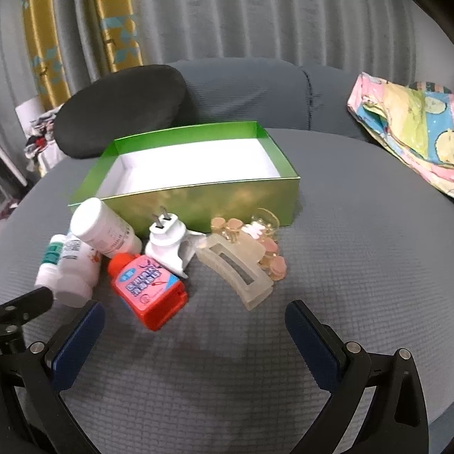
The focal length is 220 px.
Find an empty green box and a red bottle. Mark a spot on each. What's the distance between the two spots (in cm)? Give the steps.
Empty green box: at (197, 204), depth ≈ 23.3 cm
Red bottle: at (148, 288), depth ≈ 17.8 cm
Offset in the image plane ≈ 9.1 cm
Depth offset = 23.3 - 17.8 = 5.5 cm
Total distance = √(offset in the image plane² + depth offset²) = √(9.1² + 5.5²) = 10.6 cm
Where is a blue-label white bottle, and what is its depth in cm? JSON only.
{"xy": [77, 270], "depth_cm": 19.7}
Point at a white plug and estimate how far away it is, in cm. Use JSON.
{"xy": [167, 246], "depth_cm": 20.5}
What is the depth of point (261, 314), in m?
0.183
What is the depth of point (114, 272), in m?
0.207
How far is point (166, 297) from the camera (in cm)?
17.5
